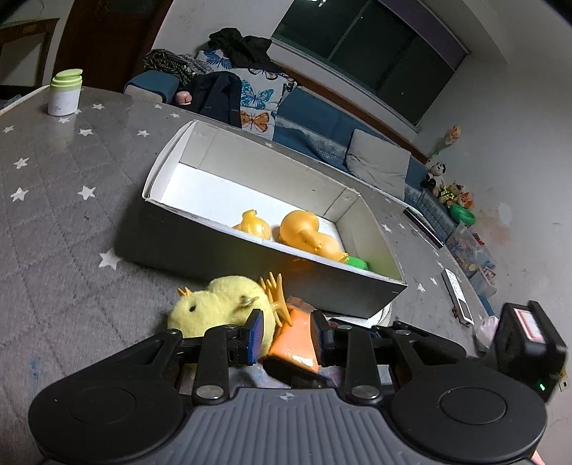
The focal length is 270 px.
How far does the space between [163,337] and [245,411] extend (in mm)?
53

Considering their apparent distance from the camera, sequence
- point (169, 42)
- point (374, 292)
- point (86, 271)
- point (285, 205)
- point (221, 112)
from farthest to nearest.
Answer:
point (169, 42)
point (221, 112)
point (285, 205)
point (374, 292)
point (86, 271)

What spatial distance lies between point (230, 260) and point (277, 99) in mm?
1585

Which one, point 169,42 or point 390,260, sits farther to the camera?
point 169,42

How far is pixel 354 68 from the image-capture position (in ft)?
7.303

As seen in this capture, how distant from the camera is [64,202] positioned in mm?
198

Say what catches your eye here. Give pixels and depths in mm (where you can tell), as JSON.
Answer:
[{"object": "grey cardboard box", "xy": [200, 246], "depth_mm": 197}, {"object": "orange packet", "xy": [296, 339], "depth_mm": 212}, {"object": "green lid", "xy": [67, 77]}, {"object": "remote", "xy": [456, 293], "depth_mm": 497}, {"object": "yellow plush chick", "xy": [218, 304], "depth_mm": 168}]

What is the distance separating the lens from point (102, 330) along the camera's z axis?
0.153 metres

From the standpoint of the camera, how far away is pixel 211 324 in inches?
6.20

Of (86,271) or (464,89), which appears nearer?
(86,271)

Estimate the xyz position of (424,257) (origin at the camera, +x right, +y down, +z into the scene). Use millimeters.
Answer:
(324, 12, 575)

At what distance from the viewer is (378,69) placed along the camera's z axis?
2.241 meters

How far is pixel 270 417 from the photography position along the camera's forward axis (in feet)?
0.170

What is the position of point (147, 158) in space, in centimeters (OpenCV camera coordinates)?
(-19.5, -13.0, 31.6)

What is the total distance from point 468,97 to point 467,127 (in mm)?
422

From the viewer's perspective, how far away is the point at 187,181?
1.028ft

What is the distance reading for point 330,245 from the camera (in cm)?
28.8

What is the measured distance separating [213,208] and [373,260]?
0.216m
